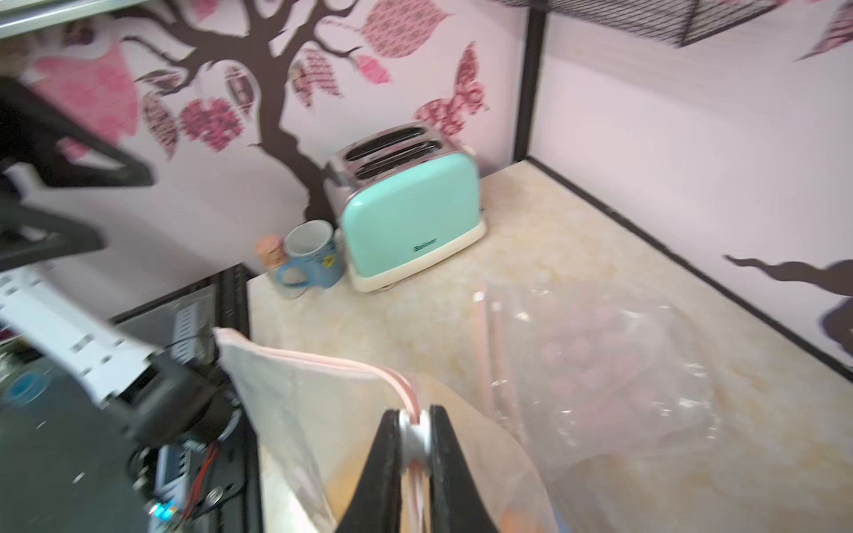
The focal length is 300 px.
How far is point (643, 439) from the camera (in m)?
0.353
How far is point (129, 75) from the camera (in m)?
0.418
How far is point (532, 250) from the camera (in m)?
0.562
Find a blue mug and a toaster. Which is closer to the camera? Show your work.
Blue mug: pixel (309, 243), depth ≈ 53.3 cm
Toaster: pixel (401, 184), depth ≈ 44.3 cm
Compare the depths: 44.3 < 53.3
Closer to the camera: toaster
